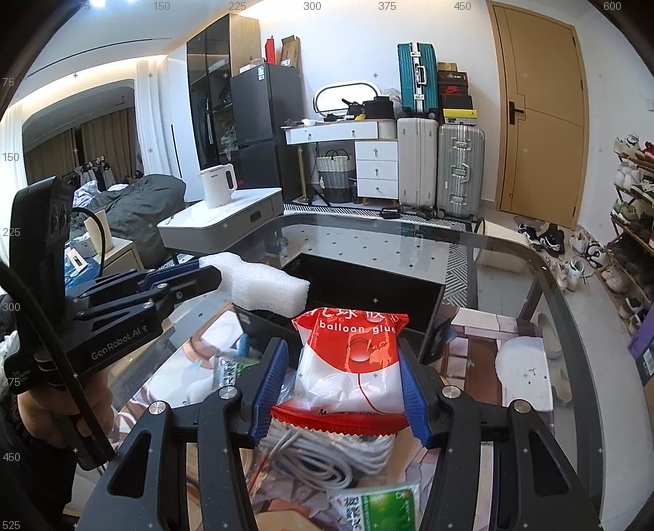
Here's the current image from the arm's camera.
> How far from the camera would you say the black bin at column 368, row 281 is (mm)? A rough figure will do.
From where the picture was taken, the black bin at column 368, row 281 is about 276 mm away.
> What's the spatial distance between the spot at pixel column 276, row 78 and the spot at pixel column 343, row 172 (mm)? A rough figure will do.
Measured in 3D, the distance from the spot at pixel column 276, row 78 to the spot at pixel column 343, row 172 is 1148 mm.
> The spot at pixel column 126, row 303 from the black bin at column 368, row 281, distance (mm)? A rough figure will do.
The black bin at column 368, row 281 lies at a distance from the spot at pixel column 126, row 303 of about 231 mm.
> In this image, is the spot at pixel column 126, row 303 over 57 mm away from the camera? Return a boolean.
true
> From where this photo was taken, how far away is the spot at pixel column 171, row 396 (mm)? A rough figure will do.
The camera sees the spot at pixel column 171, row 396 at a depth of 214 mm.
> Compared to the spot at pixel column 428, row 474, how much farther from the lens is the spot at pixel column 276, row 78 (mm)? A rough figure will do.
How much farther the spot at pixel column 276, row 78 is than the spot at pixel column 428, row 474 from the camera: 1513 mm.
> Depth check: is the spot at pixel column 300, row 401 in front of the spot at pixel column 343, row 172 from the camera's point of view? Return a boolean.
true
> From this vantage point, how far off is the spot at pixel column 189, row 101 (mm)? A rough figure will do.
The range from the camera to the spot at pixel column 189, row 101 is 1988 mm.
